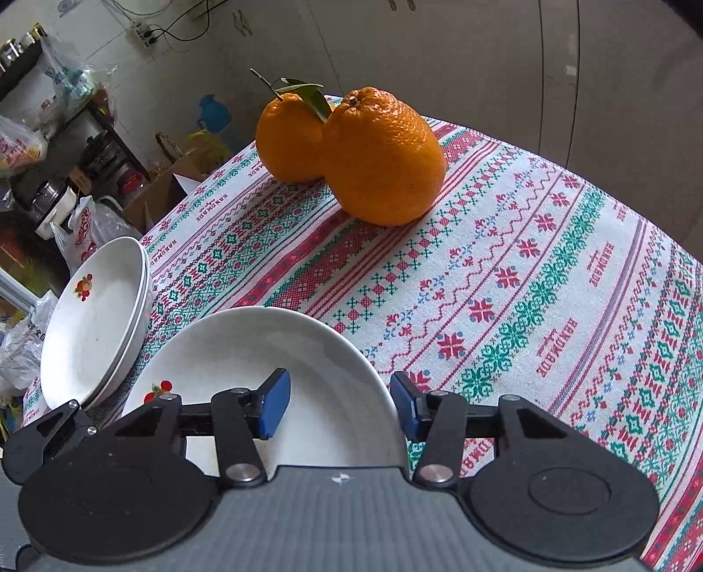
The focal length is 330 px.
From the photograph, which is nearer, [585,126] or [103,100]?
[585,126]

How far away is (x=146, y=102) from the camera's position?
3.952 ft

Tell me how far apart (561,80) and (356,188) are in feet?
2.266

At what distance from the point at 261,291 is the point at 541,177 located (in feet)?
0.756

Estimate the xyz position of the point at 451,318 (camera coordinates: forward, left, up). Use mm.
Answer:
(178, -62, -9)

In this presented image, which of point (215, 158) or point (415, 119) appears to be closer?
point (415, 119)

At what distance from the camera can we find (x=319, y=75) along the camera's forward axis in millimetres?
1039

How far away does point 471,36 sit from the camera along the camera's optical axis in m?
0.541

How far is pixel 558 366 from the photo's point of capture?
0.474ft

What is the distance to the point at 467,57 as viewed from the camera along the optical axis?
1.976ft

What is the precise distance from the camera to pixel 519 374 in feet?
0.493

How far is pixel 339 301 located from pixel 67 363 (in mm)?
296

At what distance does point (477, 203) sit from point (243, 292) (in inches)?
7.10

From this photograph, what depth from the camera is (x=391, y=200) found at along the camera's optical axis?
0.623 ft

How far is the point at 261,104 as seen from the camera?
1489 millimetres

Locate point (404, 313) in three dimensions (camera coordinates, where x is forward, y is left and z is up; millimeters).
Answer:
(188, -36, -6)

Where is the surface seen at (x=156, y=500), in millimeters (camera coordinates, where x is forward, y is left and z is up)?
(44, 33, -35)

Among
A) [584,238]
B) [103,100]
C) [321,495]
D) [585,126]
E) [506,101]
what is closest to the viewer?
[321,495]

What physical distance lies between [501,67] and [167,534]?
0.892 metres

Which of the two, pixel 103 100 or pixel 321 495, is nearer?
pixel 321 495

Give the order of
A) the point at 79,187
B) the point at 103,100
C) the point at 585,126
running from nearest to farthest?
the point at 585,126 < the point at 103,100 < the point at 79,187

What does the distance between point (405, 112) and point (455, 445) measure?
6.83 inches

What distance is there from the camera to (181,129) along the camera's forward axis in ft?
4.637
